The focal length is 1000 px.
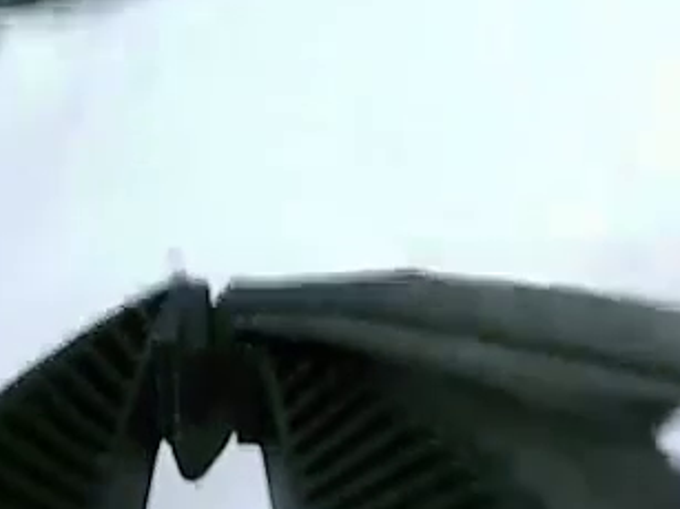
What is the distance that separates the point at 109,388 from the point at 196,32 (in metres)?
0.498

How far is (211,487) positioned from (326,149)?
0.169 m

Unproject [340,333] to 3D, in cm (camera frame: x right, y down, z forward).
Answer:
(0.0, 1.0, 12.4)

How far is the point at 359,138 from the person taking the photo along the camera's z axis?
1.592 feet

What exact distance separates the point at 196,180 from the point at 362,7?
0.420 feet

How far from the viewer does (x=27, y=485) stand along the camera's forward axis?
95mm

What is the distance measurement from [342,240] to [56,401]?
0.358m

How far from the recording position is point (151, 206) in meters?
0.531

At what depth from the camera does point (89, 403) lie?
0.108m

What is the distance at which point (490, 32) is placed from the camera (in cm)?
47.8

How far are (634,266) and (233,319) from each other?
0.293m

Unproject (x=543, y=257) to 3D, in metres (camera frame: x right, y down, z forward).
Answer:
(0.082, 0.001, 0.411)

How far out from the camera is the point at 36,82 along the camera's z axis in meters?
0.638

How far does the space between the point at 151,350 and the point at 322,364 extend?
0.020 m

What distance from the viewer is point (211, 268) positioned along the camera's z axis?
0.490m

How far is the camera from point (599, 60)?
44.3cm

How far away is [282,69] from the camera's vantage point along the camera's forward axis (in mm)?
533

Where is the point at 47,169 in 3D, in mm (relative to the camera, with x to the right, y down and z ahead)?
(-176, -51, 589)
